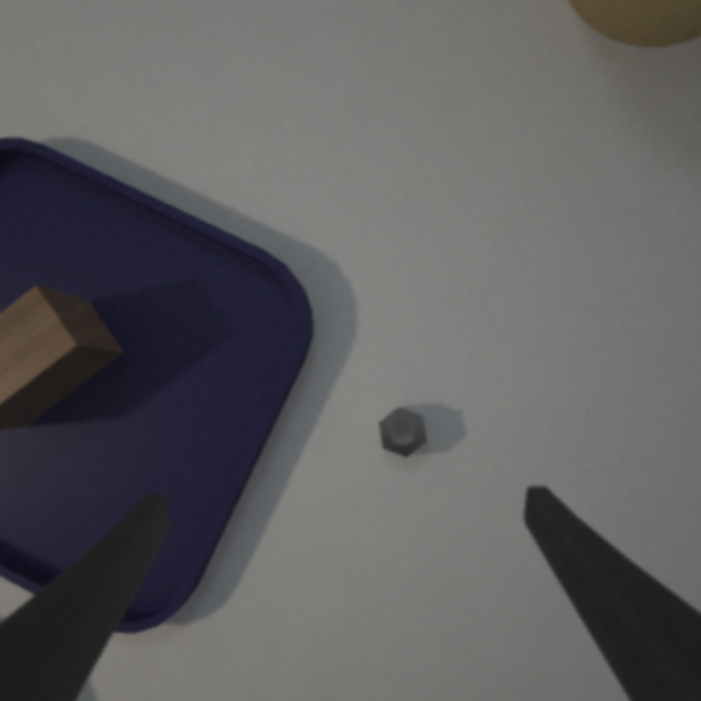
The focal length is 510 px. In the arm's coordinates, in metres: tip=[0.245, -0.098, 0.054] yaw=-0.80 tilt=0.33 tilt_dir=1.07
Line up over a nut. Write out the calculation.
Nut: at (410, 446)
Where the gripper would land: (373, 445)
Error right in the picture ≈ 0.016 m
Error up in the picture ≈ 0.001 m
Picture right, in the arm's axes = (cos(yaw), sin(yaw)) = (cos(-0.80), sin(-0.80)) = (0.697, -0.717)
Picture up, in the arm's axes = (-sin(yaw), cos(yaw)) = (0.717, 0.697)
Move = error right × picture right + error up × picture up = 0.016 × (0.697, -0.717) + 0.001 × (0.717, 0.697) = (0.012, -0.011) m
New position = tip + move = (0.245, -0.098) + (0.012, -0.011) = (0.257, -0.109) m
Length of the move = √(0.012² + (-0.011)²) = 0.016 m
Lined up to begin with (within 0.02 m)? 0.016 < 0.02, so yes
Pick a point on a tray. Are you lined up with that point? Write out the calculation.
Tray: at (122, 425)
Where the gripper would land: (373, 445)
Error right in the picture ≈ -0.116 m
Error up in the picture ≈ 0.011 m
Picture right, in the arm's axes = (cos(yaw), sin(yaw)) = (cos(-0.80), sin(-0.80)) = (0.697, -0.717)
Picture up, in the arm's axes = (-sin(yaw), cos(yaw)) = (0.717, 0.697)
Move = error right × picture right + error up × picture up = -0.116 × (0.697, -0.717) + 0.011 × (0.717, 0.697) = (-0.073, 0.091) m
New position = tip + move = (0.245, -0.098) + (-0.073, 0.091) = (0.172, -0.007) m
Length of the move = √((-0.073)² + 0.091²) = 0.117 m
Lined up (within 0.02 m)? 0.117 ≥ 0.02, so no
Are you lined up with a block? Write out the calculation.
Block: at (23, 362)
Where the gripper would land: (373, 445)
Error right in the picture ≈ -0.137 m
Error up in the picture ≈ 0.038 m
Picture right, in the arm's axes = (cos(yaw), sin(yaw)) = (cos(-0.80), sin(-0.80)) = (0.697, -0.717)
Picture up, in the arm's axes = (-sin(yaw), cos(yaw)) = (0.717, 0.697)
Move = error right × picture right + error up × picture up = -0.137 × (0.697, -0.717) + 0.038 × (0.717, 0.697) = (-0.068, 0.125) m
New position = tip + move = (0.245, -0.098) + (-0.068, 0.125) = (0.177, 0.027) m
Length of the move = √((-0.068)² + 0.125²) = 0.142 m
Lined up (within 0.02 m)? 0.142 ≥ 0.02, so no
